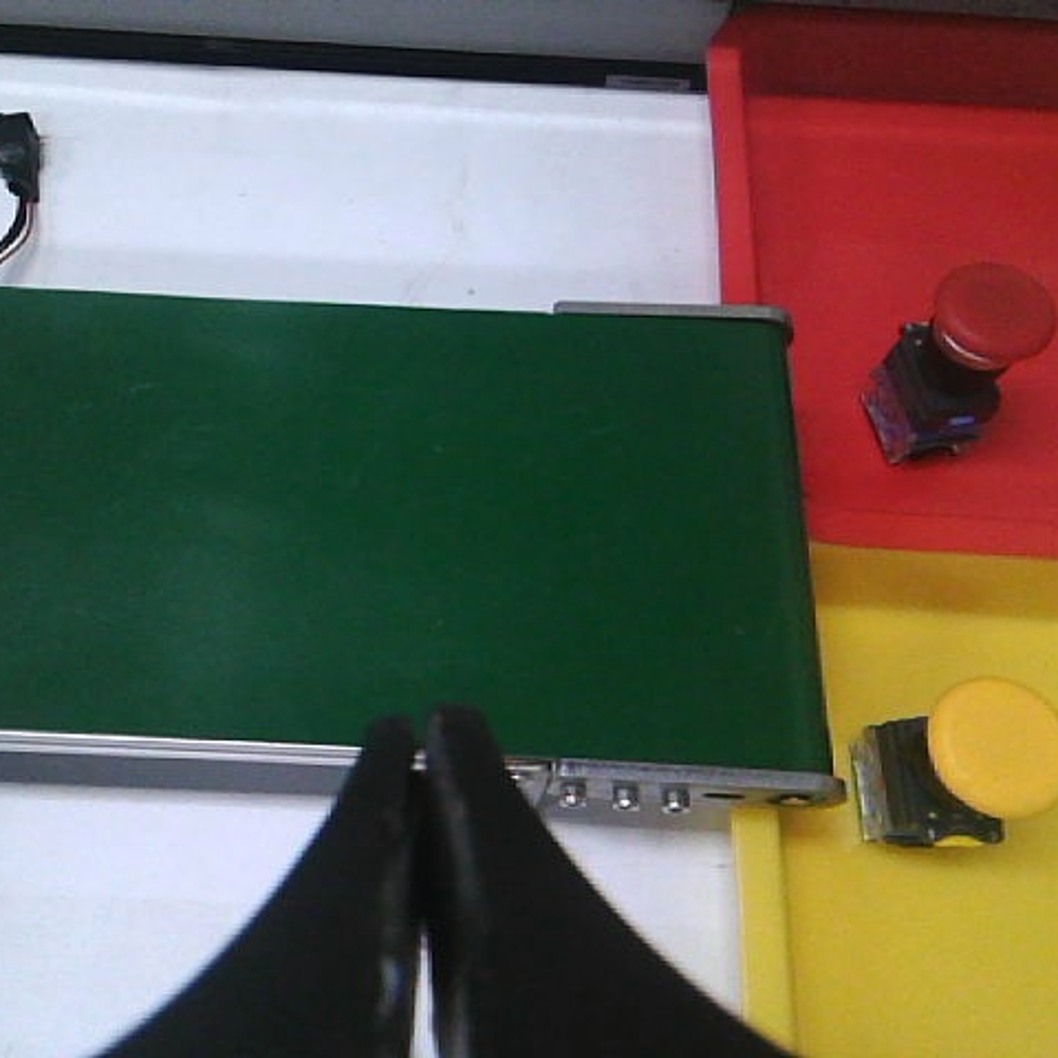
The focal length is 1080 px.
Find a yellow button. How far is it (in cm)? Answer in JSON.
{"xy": [997, 739], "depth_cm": 29.4}
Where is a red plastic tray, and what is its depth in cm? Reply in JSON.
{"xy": [900, 148], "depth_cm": 48.4}
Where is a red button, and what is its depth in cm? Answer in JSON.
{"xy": [992, 314], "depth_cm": 35.4}
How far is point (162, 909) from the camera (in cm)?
34.8
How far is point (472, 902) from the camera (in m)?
0.078
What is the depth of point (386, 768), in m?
0.099
